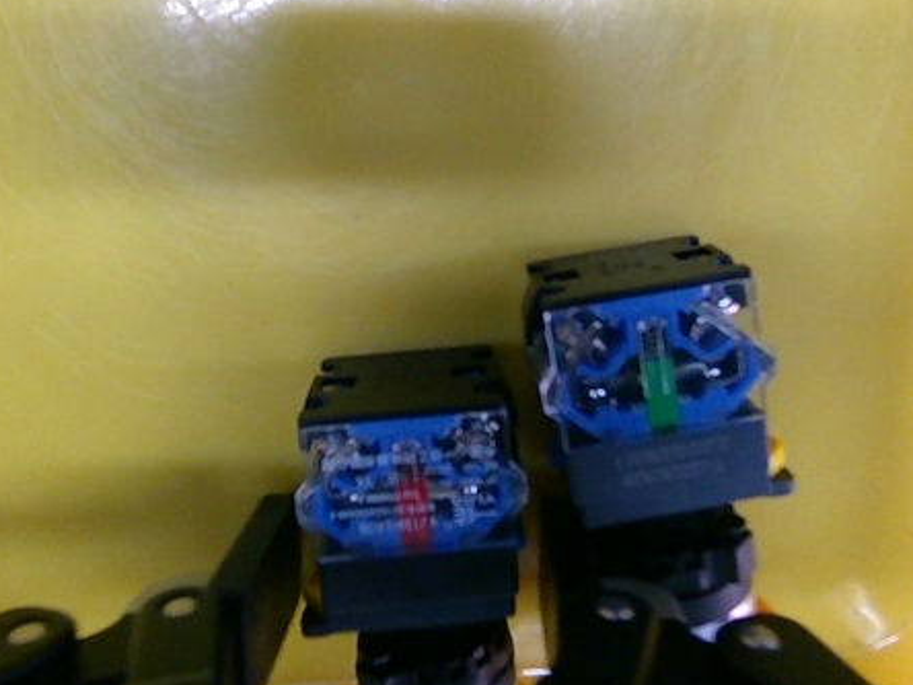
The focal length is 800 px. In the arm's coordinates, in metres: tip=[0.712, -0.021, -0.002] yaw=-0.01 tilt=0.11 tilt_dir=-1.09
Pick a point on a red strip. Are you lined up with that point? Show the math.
Red strip: at (410, 496)
Spot straight below the gripper: (423, 541)
Gap right in the image ≈ -0.001 m
Gap up in the image ≈ 0.028 m
Image right, in the arm's axes = (cos(yaw), sin(yaw)) = (cos(-0.01), sin(-0.01)) = (1.000, -0.010)
Image up, in the arm's axes = (-sin(yaw), cos(yaw)) = (0.010, 1.000)
Move = gap right × image right + gap up × image up = -0.001 × (1.000, -0.010) + 0.028 × (0.010, 1.000) = (-0.001, 0.028) m
New position = tip + move = (0.712, -0.021) + (-0.001, 0.028) = (0.711, 0.007) m
Length of the move = √((-0.001)² + 0.028²) = 0.028 m
Lined up (within 0.02 m)? 0.028 ≥ 0.02, so no
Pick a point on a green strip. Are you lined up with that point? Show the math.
Green strip: at (654, 391)
Spot straight below the gripper: (423, 541)
Gap right in the image ≈ 0.037 m
Gap up in the image ≈ 0.046 m
Image right, in the arm's axes = (cos(yaw), sin(yaw)) = (cos(-0.01), sin(-0.01)) = (1.000, -0.010)
Image up, in the arm's axes = (-sin(yaw), cos(yaw)) = (0.010, 1.000)
Move = gap right × image right + gap up × image up = 0.037 × (1.000, -0.010) + 0.046 × (0.010, 1.000) = (0.037, 0.046) m
New position = tip + move = (0.712, -0.021) + (0.037, 0.046) = (0.749, 0.025) m
Length of the move = √(0.037² + 0.046²) = 0.059 m
Lined up (within 0.02 m)? 0.059 ≥ 0.02, so no
